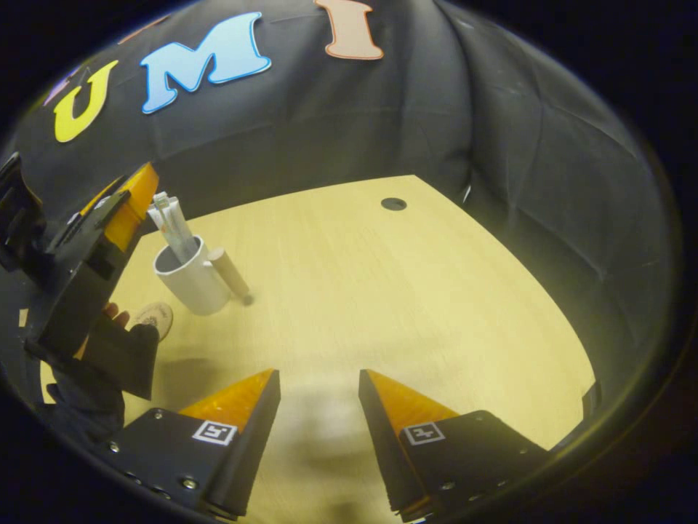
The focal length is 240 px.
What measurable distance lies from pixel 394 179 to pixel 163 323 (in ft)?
1.908

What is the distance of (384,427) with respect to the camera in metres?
0.082

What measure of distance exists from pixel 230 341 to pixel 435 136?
0.670 metres

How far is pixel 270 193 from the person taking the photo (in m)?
0.519

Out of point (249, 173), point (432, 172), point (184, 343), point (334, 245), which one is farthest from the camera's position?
point (432, 172)

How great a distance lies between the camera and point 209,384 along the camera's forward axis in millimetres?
199

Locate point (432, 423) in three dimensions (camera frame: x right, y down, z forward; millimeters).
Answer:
(38, 75, 69)

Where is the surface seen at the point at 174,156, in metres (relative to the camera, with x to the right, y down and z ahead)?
(-0.392, -0.287, 0.368)

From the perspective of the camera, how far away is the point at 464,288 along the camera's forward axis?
0.284m

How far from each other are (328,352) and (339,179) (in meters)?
0.468

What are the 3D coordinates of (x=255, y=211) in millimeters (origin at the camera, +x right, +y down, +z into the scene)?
(-199, -126, 459)

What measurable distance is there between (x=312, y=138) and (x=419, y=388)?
1.813 feet

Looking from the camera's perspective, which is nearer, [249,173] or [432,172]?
[249,173]

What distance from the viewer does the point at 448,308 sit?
264mm

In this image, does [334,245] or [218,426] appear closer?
[218,426]

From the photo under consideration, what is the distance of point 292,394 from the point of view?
20.1cm

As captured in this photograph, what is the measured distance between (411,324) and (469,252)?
0.171 metres

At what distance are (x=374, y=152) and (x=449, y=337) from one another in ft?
1.629

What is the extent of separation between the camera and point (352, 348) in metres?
0.238

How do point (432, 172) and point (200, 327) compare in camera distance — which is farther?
point (432, 172)

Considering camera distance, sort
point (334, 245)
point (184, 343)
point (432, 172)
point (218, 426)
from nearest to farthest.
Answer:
point (218, 426) → point (184, 343) → point (334, 245) → point (432, 172)

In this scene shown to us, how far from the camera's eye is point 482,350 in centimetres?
22.0

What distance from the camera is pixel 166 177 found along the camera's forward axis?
0.392 meters
